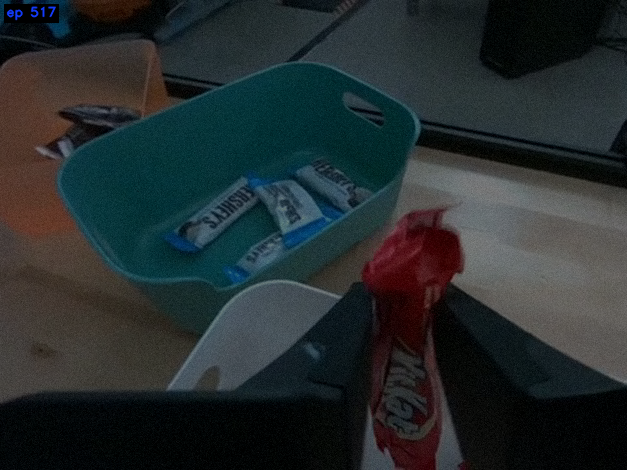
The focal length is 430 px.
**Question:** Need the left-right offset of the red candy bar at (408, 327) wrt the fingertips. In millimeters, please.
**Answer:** Left: 2 mm

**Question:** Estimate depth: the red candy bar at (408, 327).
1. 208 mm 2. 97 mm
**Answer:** 2. 97 mm

